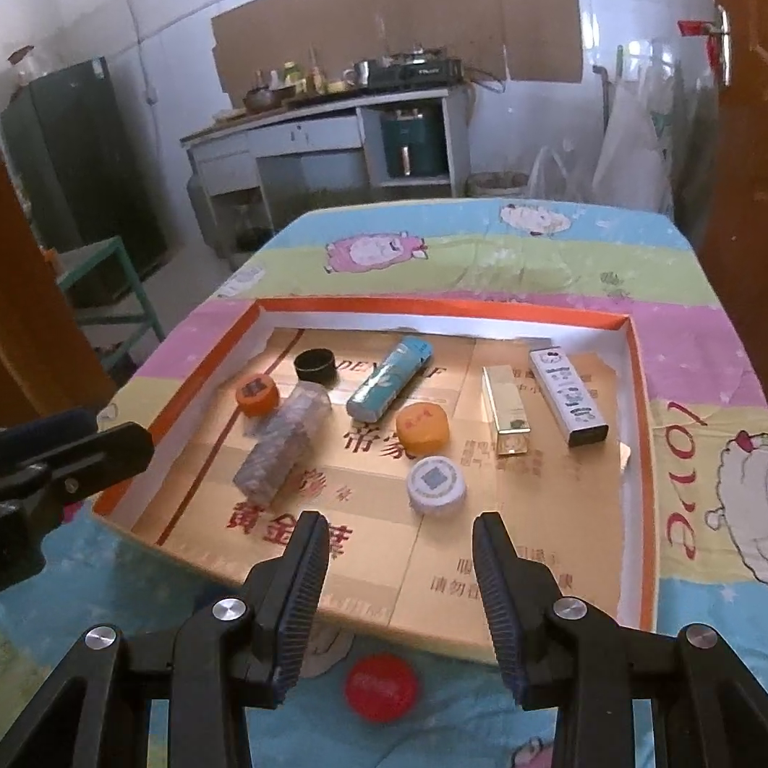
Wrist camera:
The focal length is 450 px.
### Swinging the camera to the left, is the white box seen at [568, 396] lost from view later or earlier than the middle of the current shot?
earlier

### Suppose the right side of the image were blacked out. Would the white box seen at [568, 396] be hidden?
yes

